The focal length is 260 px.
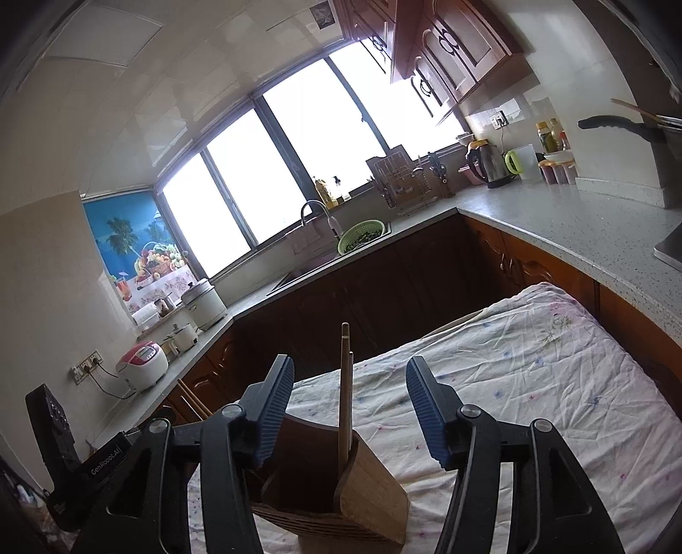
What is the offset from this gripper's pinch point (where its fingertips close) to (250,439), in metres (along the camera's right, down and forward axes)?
(-0.032, 0.010, -0.059)

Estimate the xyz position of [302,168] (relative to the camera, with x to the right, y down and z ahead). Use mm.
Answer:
(-339, -956, 1863)

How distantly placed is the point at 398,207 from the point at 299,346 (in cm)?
104.4

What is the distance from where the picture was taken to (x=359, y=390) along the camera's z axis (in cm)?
43.9

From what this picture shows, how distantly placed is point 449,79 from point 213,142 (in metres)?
1.972

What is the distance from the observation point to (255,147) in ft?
6.056

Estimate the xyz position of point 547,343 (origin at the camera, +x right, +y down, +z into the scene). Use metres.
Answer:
(0.289, 0.073, 0.291)

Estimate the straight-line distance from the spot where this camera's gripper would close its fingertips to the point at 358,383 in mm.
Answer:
349

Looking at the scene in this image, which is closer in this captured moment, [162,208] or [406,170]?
[406,170]

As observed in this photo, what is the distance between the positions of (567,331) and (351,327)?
1218mm

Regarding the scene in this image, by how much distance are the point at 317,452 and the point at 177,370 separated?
1243 mm

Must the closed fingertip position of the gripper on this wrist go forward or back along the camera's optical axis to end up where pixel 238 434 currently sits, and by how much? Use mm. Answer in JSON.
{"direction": "back", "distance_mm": 59}

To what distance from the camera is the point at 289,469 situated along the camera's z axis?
0.186 meters

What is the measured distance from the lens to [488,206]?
2.761 feet

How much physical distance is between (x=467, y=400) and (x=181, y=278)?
2.432 meters

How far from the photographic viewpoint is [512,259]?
28.06 inches

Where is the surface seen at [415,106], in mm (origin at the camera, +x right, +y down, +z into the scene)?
(511, -1380, 1544)

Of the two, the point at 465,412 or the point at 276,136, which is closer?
the point at 465,412

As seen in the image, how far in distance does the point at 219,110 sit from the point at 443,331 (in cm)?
231.7

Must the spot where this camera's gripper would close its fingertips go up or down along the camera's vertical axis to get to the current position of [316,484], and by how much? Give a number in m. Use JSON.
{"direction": "down", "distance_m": 0.128}

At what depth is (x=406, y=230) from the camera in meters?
1.206

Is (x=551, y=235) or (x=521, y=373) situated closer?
(x=521, y=373)

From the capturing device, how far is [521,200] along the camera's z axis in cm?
72.5

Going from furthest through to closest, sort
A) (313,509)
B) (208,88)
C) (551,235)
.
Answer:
(208,88) → (551,235) → (313,509)

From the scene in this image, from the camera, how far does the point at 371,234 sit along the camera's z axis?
1521 mm

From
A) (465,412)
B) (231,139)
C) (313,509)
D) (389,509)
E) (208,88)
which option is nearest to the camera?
(465,412)

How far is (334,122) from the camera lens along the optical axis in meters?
1.707
